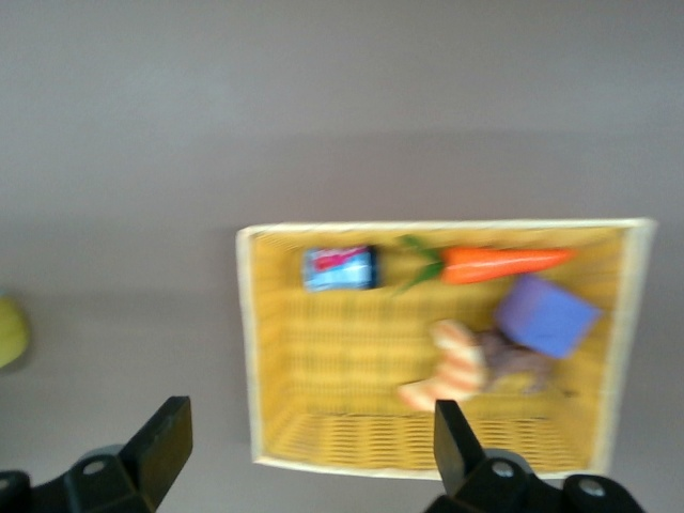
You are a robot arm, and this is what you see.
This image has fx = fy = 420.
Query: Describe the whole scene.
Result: A yellow woven basket with a pale rim rests on a grey surface and holds a carrot, a blue-purple block, a blue and pink item with a dark end, a curved striped piece and a brown animal figure. Black gripper parts reach in from the bottom, and a yellow-green rounded object is partly visible at the left edge.
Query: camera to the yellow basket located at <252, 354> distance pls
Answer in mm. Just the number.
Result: 429
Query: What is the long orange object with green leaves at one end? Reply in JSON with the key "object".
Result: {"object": "carrot"}
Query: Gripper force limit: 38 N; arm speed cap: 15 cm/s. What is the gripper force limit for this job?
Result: The gripper force limit is 38 N.
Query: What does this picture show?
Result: A yellow basket holding a few small toy-like objects sits on a plain grey surface, with black gripper parts at the bottom edge.
